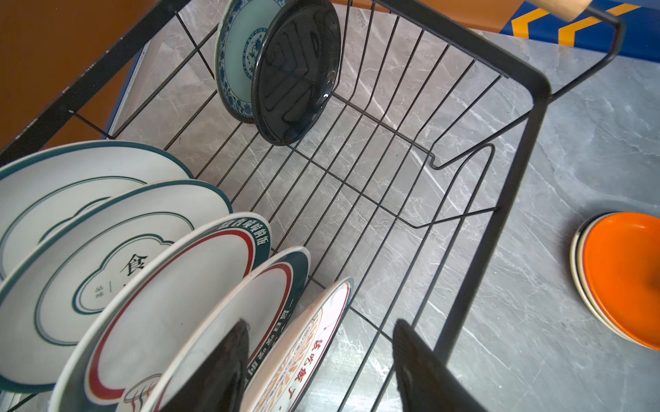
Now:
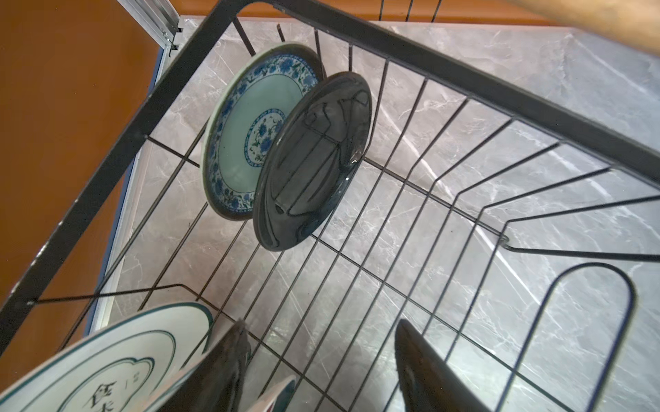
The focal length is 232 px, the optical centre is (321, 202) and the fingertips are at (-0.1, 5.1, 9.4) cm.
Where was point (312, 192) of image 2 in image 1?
[293, 110]
